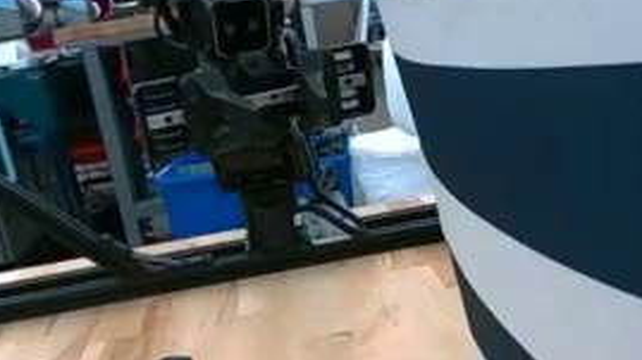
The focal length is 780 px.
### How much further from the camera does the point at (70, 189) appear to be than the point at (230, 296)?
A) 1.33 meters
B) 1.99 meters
B

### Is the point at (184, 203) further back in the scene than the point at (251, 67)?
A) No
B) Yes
B

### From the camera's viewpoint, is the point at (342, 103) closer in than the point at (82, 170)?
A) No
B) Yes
B

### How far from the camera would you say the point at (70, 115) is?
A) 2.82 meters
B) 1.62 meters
A

